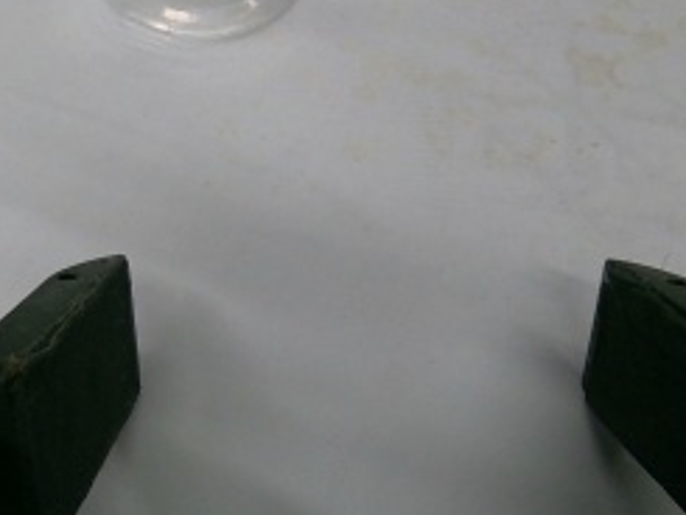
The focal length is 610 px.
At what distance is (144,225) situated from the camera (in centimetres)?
11.6

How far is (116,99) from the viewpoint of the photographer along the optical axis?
132 millimetres

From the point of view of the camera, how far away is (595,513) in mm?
96

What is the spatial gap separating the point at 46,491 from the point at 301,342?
0.176ft

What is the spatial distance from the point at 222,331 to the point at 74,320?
4.1cm

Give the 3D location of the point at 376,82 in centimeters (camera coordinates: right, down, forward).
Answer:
(0.7, -3.9, 13.8)

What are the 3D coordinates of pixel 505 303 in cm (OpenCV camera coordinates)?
(2.9, 0.8, 11.3)

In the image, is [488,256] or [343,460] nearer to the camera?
[343,460]

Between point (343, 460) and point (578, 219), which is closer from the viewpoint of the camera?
point (343, 460)

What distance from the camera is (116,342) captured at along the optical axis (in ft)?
0.265

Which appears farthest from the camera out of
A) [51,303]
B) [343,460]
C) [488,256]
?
[488,256]

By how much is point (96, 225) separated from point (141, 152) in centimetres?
1.9

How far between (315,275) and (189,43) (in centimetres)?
6.7

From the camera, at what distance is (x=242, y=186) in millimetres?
122

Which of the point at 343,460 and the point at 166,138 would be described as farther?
the point at 166,138

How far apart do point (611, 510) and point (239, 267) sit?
74 millimetres

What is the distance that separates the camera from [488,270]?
116mm

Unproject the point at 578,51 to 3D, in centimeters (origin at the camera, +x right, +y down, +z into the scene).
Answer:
(5.5, -4.8, 14.6)

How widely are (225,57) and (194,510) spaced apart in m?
0.098

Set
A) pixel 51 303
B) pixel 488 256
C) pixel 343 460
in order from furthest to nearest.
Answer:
1. pixel 488 256
2. pixel 343 460
3. pixel 51 303

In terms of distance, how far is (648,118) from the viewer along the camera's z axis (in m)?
0.137

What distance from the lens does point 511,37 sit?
0.147m

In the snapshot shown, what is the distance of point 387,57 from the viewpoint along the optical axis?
0.142 m
